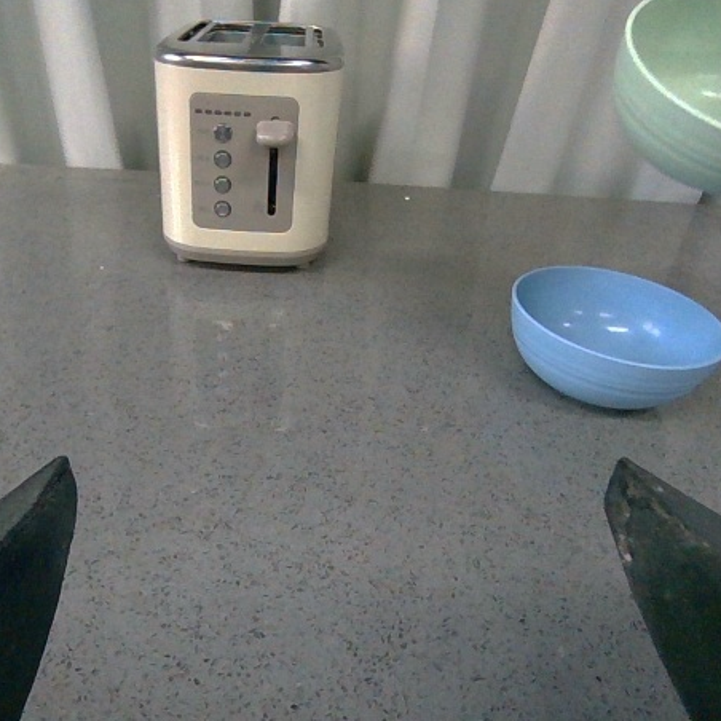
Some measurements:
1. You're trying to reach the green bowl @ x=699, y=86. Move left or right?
Right.
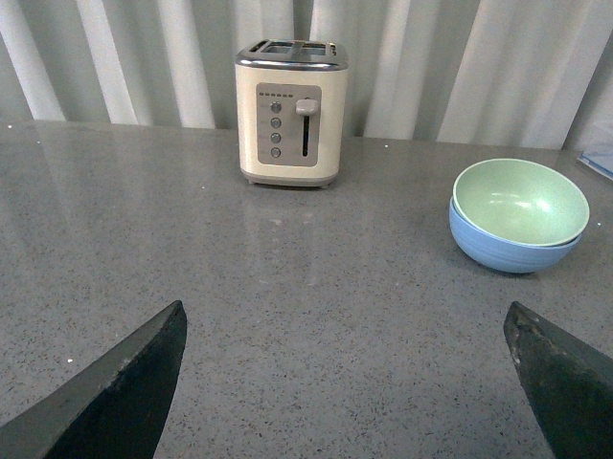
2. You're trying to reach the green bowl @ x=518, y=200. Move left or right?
Right.
